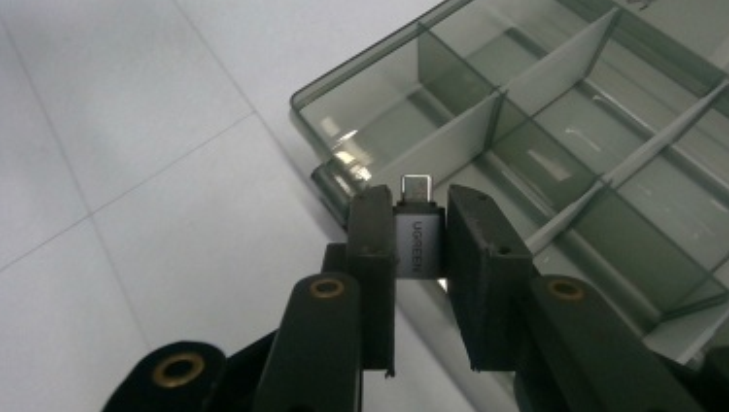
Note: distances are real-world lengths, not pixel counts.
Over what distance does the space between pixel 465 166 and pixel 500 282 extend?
4.77 inches

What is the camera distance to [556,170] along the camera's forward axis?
15.2cm

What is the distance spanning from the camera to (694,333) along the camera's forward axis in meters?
0.117

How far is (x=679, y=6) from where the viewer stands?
20.6 centimetres

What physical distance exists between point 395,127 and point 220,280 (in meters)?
0.104

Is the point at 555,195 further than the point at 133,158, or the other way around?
the point at 133,158

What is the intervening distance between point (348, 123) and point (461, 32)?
0.069 m

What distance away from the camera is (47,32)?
260 millimetres

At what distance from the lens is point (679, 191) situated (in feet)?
0.555

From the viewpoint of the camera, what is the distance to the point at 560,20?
214mm

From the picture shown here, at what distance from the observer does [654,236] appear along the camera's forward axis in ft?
0.417

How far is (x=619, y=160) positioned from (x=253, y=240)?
0.163 metres

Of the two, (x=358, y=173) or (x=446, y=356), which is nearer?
(x=446, y=356)

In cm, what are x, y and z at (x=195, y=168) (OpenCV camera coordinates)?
(-8.2, -1.8, 20.7)

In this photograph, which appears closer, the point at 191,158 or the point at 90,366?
the point at 90,366

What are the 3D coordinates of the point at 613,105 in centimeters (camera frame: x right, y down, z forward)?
(11.5, -4.6, 19.0)

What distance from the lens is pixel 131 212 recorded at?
0.202 metres
